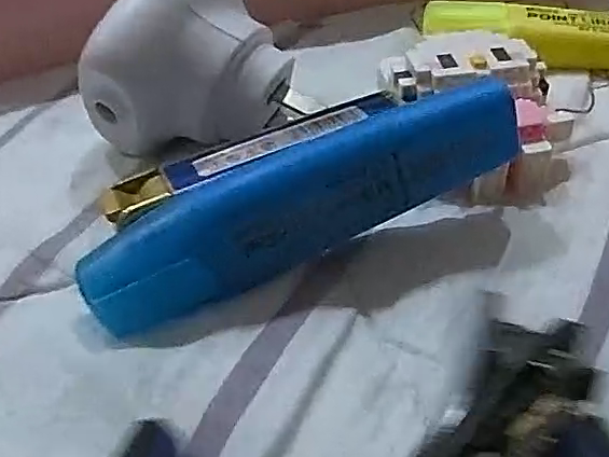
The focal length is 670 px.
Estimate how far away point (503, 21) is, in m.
0.201
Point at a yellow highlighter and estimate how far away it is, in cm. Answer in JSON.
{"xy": [573, 40], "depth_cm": 19.8}
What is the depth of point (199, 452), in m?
0.116
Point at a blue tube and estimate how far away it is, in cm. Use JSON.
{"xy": [274, 210], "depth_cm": 13.3}
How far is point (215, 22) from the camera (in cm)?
16.7
